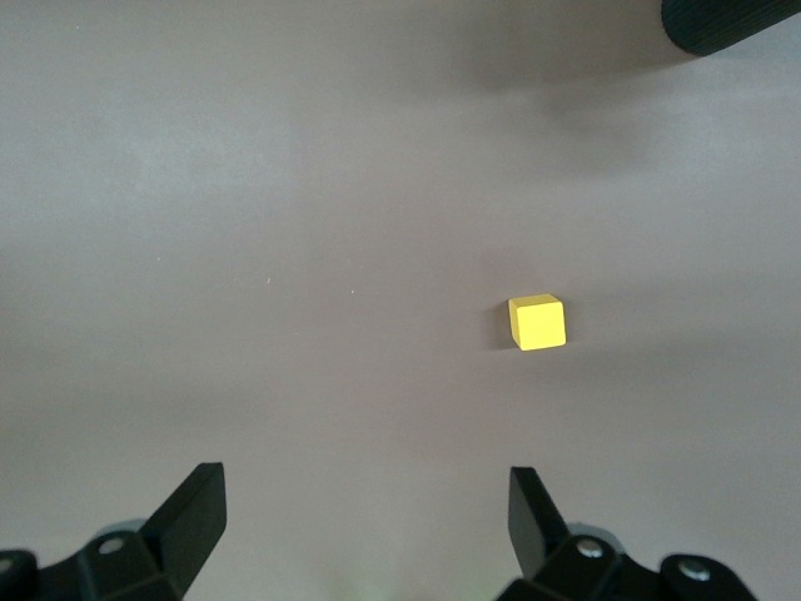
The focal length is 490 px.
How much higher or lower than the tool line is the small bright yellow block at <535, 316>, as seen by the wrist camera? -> up: 0.003 metres
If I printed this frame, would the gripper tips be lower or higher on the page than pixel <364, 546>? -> higher
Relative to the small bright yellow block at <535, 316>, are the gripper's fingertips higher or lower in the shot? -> lower
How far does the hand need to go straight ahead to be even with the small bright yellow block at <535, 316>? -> about 0.360 metres
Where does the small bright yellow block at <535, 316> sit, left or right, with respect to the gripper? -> right
